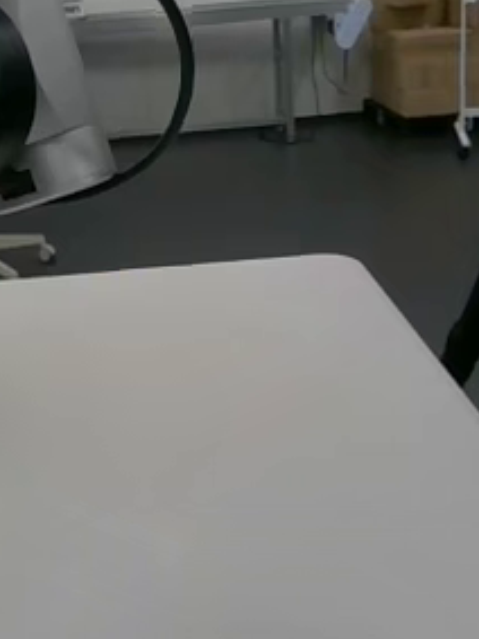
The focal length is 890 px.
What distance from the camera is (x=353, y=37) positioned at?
5.000 metres

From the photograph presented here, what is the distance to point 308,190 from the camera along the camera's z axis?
4.353m

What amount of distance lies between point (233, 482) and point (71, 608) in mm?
185

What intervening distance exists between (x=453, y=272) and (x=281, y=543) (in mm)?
2741

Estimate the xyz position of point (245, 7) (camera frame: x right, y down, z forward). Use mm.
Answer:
(39, -1725, 4776)

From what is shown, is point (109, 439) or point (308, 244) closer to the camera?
point (109, 439)

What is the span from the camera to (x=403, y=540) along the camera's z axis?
0.685 metres

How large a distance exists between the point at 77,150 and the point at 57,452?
463mm

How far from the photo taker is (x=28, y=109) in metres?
0.374

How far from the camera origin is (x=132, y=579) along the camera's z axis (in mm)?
651

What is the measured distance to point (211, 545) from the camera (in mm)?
685

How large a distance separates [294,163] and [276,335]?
12.732ft

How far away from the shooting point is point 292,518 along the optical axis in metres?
0.713

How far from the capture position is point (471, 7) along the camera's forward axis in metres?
4.768

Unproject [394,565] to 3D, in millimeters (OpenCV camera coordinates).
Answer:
(106, 169, 662)

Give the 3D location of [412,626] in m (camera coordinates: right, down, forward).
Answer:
(0.107, 0.192, 0.606)

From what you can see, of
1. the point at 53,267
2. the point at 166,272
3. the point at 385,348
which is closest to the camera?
the point at 385,348

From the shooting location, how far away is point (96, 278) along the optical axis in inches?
48.61

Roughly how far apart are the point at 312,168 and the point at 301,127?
870mm

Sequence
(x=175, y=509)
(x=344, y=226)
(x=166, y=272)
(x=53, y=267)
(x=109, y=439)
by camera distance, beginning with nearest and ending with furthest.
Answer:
(x=175, y=509) < (x=109, y=439) < (x=166, y=272) < (x=53, y=267) < (x=344, y=226)

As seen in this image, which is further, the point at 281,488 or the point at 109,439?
the point at 109,439

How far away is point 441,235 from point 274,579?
3.166 m

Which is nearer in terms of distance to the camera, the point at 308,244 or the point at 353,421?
the point at 353,421
